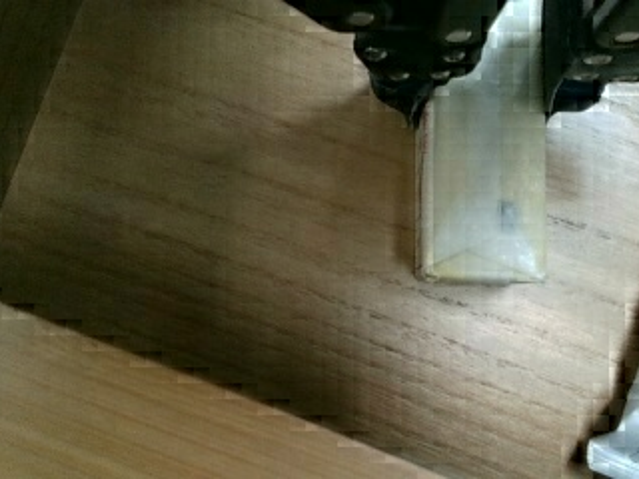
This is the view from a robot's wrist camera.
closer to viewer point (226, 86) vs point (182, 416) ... point (182, 416)
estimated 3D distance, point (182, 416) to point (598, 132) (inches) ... 5.9
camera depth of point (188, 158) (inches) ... 7.6
